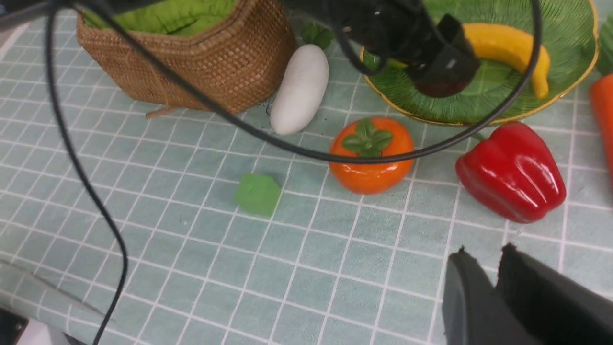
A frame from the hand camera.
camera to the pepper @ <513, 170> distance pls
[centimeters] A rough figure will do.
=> I'd say 38 centimeters.
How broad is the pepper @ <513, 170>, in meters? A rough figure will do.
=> My estimate is 0.07 meters.
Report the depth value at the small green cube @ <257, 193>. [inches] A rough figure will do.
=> The camera is 19 inches from the small green cube @ <257, 193>.
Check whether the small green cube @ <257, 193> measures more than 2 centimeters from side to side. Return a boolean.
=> True
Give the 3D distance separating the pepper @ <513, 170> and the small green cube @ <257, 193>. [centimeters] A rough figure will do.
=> About 26 centimeters, straight-line.
